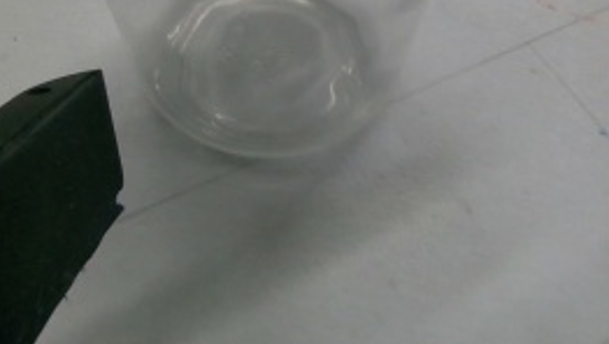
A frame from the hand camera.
Distance of the surface at <242, 17> from the lens? Answer in inches. -> 7.1 inches
how much further back is the jar at <270, 8> compared to the surface at <198, 256>
Answer in inches. -> 1.6 inches
At what distance from the camera does the surface at <180, 47> appear? Answer in inches. -> 6.8 inches
Order the surface at <159, 221> and the surface at <208, 75> by distance to the camera: which is closest? -> The surface at <159, 221>
Report the depth value at the surface at <607, 312>. Answer in inches. -> 5.5 inches
what depth is the surface at <15, 38> at
Answer in inches. -> 6.8 inches
